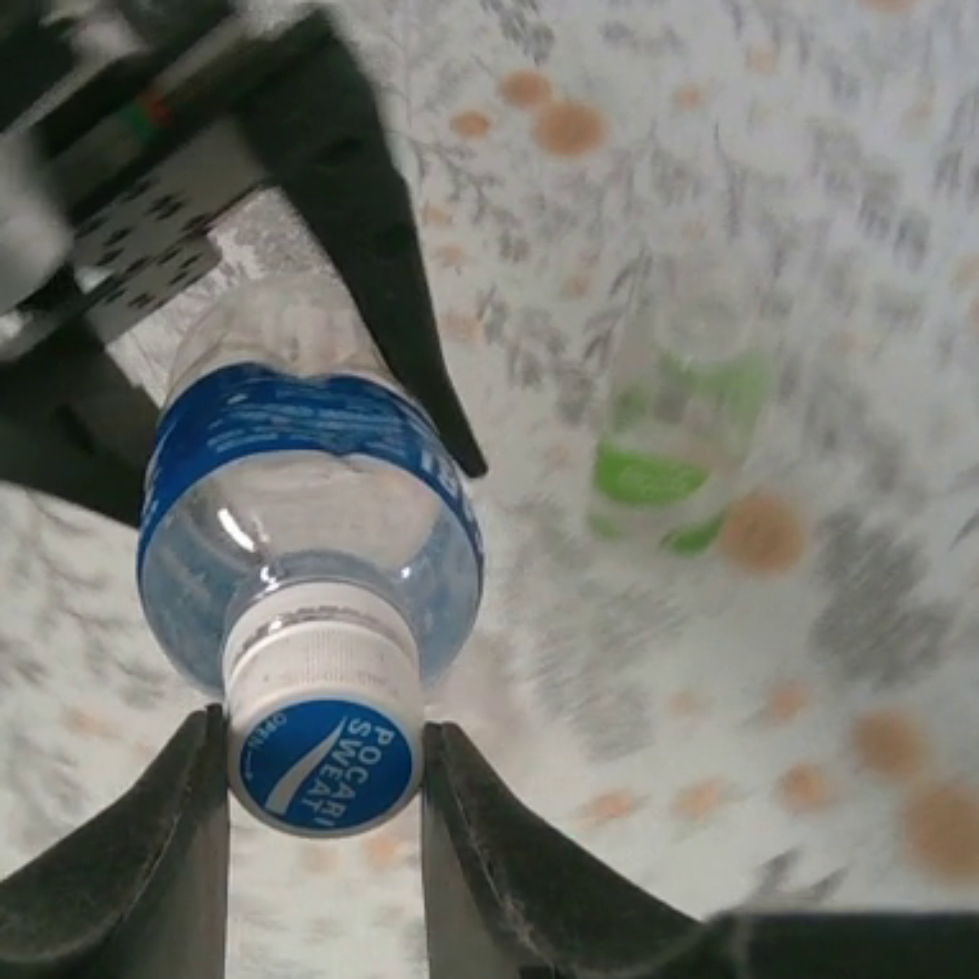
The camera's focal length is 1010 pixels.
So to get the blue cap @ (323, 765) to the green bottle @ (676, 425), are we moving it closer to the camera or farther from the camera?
farther
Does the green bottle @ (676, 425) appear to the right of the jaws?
Yes
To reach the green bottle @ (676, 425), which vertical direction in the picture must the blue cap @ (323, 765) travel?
up
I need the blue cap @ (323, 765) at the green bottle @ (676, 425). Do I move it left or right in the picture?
right
